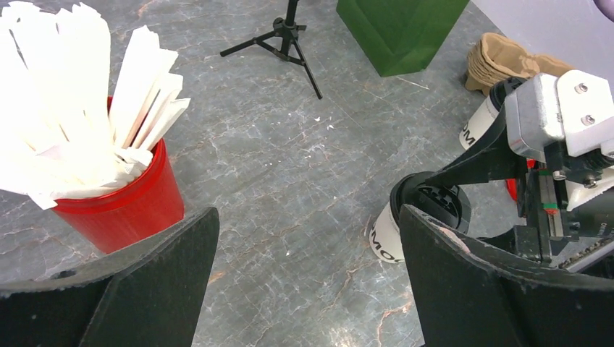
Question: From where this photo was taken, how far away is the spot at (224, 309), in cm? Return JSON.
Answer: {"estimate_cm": 34.8}

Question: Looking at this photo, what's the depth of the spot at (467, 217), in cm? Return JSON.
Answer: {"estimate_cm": 33.4}

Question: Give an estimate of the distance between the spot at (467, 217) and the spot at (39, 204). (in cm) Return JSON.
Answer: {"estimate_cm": 35.8}

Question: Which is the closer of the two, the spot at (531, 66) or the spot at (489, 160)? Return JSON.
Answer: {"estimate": "spot at (489, 160)"}

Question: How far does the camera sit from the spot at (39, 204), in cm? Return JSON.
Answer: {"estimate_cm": 17.1}

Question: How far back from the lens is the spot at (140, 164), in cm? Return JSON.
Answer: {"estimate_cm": 19.3}

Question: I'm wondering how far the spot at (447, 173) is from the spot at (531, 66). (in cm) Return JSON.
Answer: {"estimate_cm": 45.6}

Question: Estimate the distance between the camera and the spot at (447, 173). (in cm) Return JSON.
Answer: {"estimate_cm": 29.8}

